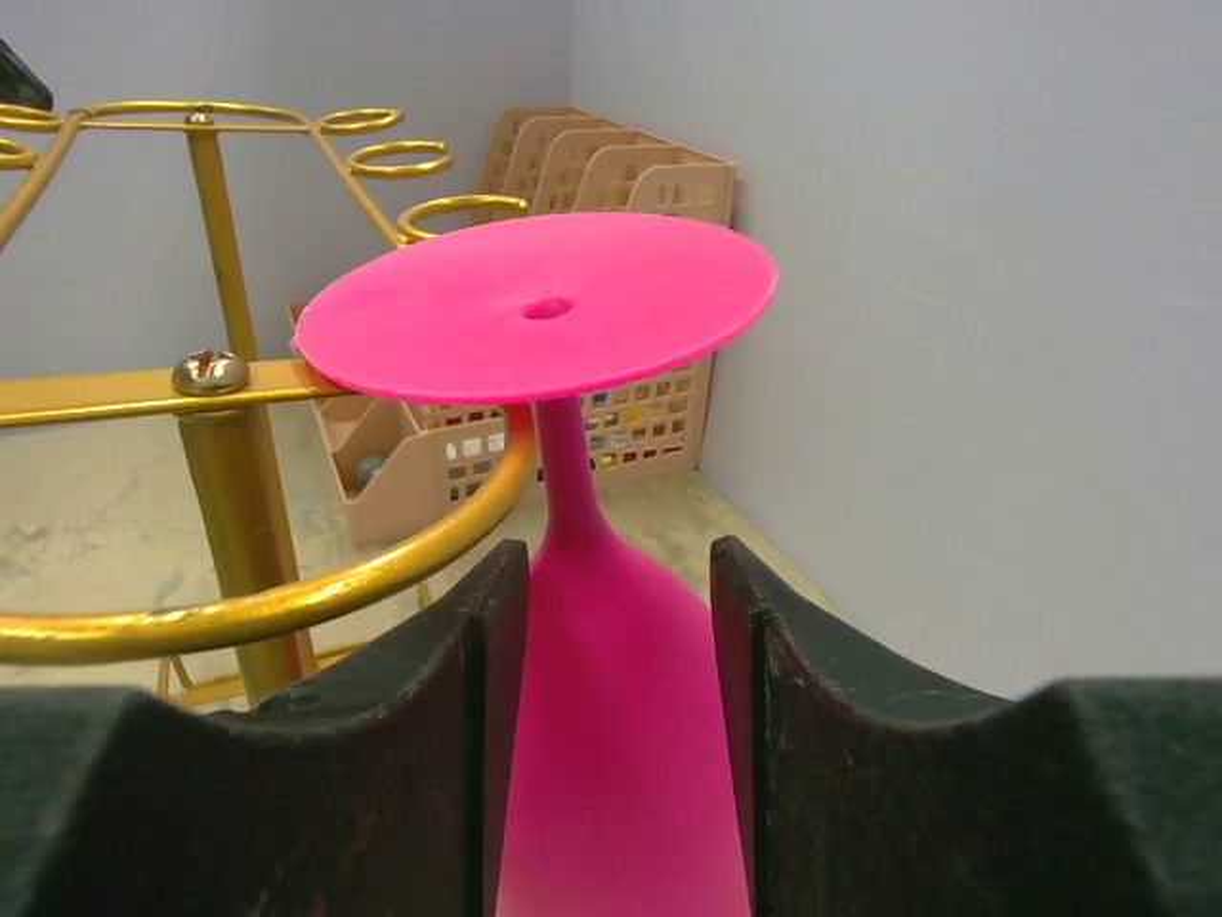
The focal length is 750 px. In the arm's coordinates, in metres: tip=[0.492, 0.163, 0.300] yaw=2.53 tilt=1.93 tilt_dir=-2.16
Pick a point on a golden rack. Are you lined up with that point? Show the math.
Golden rack: at (218, 396)
Going straight down, the gripper lands at: (617, 548)
Gap right in the image ≈ -0.057 m
Gap up in the image ≈ -0.028 m, ignoring height (the point only appears above the landing spot because of the viewpoint)
Image right, in the arm's axes = (cos(yaw), sin(yaw)) = (cos(2.53), sin(2.53)) = (-0.819, 0.574)
Image up, in the arm's axes = (-sin(yaw), cos(yaw)) = (-0.574, -0.819)
Move = gap right × image right + gap up × image up = -0.057 × (-0.819, 0.574) + (-0.028) × (-0.574, -0.819) = (0.063, -0.010) m
New position = tip + move = (0.492, 0.163) + (0.063, -0.010) = (0.555, 0.153) m
Length of the move = √(0.063² + (-0.010)²) = 0.064 m
Lined up (within 0.02 m)? 0.064 ≥ 0.02, so no
